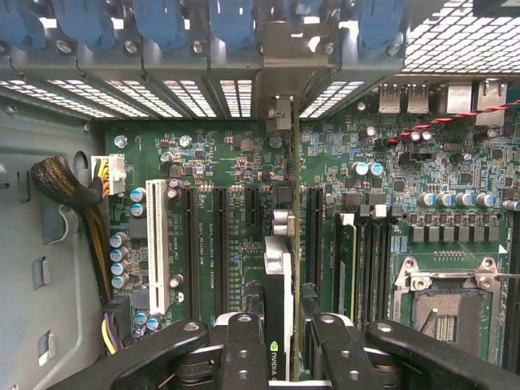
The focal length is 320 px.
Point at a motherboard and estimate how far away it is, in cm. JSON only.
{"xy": [407, 229], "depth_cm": 21.7}
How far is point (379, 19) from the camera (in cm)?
8.6
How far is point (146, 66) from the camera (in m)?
0.10
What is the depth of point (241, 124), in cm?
20.8
